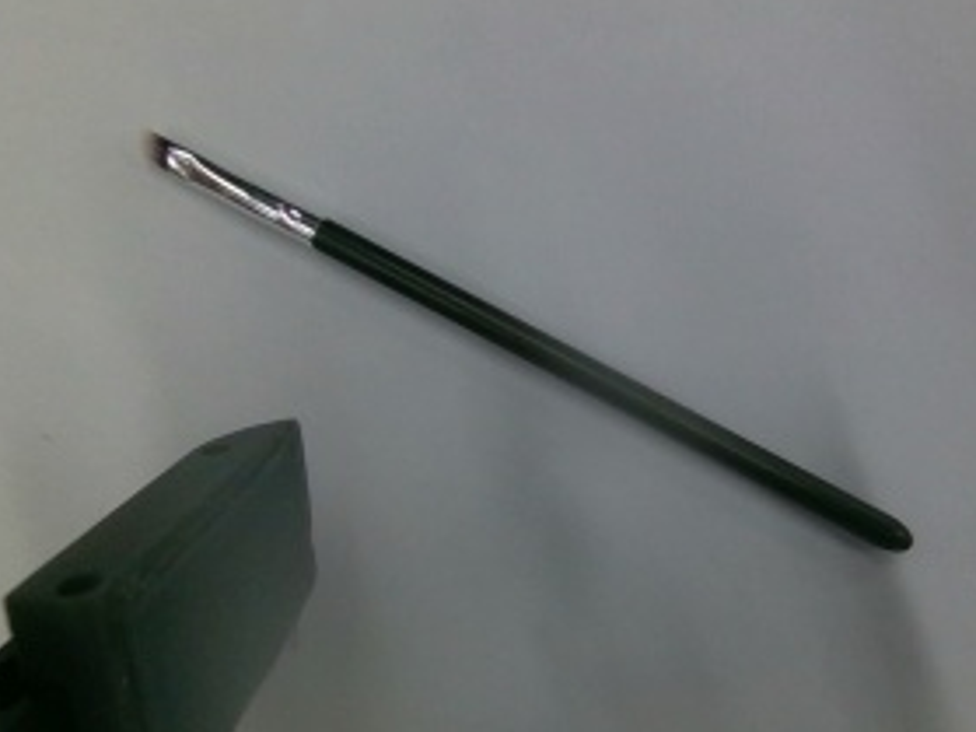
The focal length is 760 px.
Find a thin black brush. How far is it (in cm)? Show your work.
Pixel: (543, 344)
Edge pixels: (152, 142), (912, 546)
Size in pixels = sqrt((912 - 152)^2 + (546 - 142)^2) = 861 px
Physical size: about 15.3 cm
Distance = focal length * physical size / size in pixels = 760 * 15.3 / 861 = 13.5 cm
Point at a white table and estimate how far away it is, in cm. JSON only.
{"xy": [897, 194], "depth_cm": 13.7}
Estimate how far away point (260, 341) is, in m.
0.14
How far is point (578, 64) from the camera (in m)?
0.14
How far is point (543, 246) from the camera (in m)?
0.14
